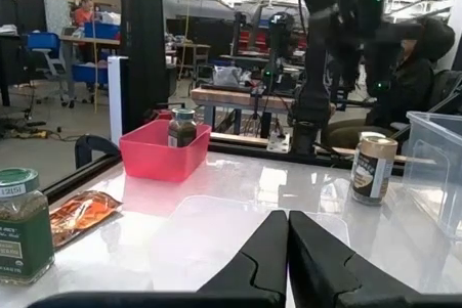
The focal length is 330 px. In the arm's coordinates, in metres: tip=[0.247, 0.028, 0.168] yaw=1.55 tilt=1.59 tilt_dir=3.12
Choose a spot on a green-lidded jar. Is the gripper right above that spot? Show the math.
Green-lidded jar: at (15, 225)
Going straight down, the gripper lands: below the image
Offset right in the image ≈ -0.227 m
Offset up in the image ≈ 0.169 m
Image right, in the arm's axes = (cos(yaw), sin(yaw)) = (cos(1.55), sin(1.55)) = (0.021, 1.000)
Image up, in the arm's axes = (-sin(yaw), cos(yaw)) = (-1.000, 0.021)
Move = offset right * image right + offset up * image up = -0.227 * (0.021, 1.000) + 0.169 * (-1.000, 0.021) = (-0.174, -0.223) m
Target = tip + move = (0.247, 0.028) + (-0.174, -0.223) = (0.073, -0.195) m
Length of the move = sqrt((-0.174)^2 + (-0.223)^2) = 0.283 m
Lined up (within 0.02 m)? 0.283 >= 0.02, so no
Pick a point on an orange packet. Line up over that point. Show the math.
Orange packet: at (83, 212)
Going straight down, the gripper lands: below the image
Offset right in the image ≈ -0.235 m
Offset up in the image ≈ 0.300 m
Image right, in the arm's axes = (cos(yaw), sin(yaw)) = (cos(1.55), sin(1.55)) = (0.021, 1.000)
Image up, in the arm's axes = (-sin(yaw), cos(yaw)) = (-1.000, 0.021)
Move = offset right * image right + offset up * image up = -0.235 * (0.021, 1.000) + 0.300 * (-1.000, 0.021) = (-0.305, -0.229) m
Target = tip + move = (0.247, 0.028) + (-0.305, -0.229) = (-0.058, -0.201) m
Length of the move = sqrt((-0.305)^2 + (-0.229)^2) = 0.381 m
Lined up to begin with (within 0.02 m)? 0.381 >= 0.02, so no
